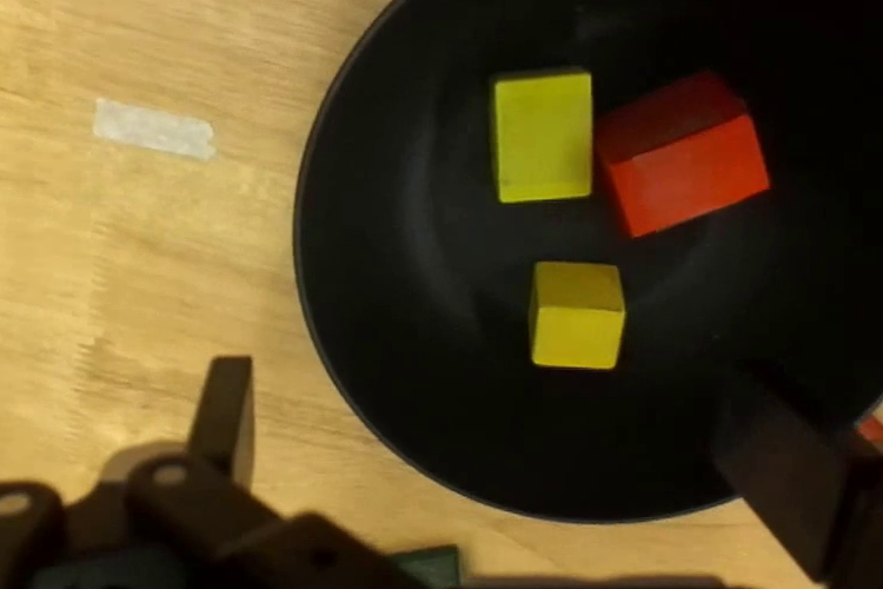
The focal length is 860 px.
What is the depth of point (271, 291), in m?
0.307
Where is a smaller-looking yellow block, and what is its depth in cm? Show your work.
Position in the image: (578, 313)
Endpoints: (575, 366), (581, 264)
Span in pixels = √((581 − 575)² + (366 − 264)²) = 102 px
Actual span ≈ 3.4 cm
Depth = focal length × actual span / span in pixels = 860 × 3.4 / 102 = 28.7 cm
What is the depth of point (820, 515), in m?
0.130
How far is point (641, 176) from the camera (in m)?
0.247
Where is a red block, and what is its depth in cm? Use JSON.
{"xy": [678, 143], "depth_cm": 24.3}
